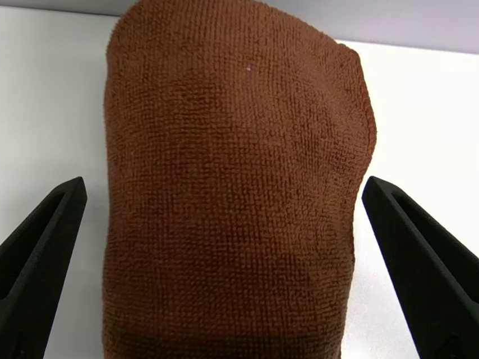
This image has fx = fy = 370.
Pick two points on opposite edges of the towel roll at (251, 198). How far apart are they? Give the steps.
Physical size ≈ 6.9 cm
Opposite edges: (109, 197), (355, 200)
Size in the image = √((355 - 109)² + (200 - 197)²) = 246 px
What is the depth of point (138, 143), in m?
0.095
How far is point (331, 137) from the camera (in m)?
0.096
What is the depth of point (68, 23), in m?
0.157
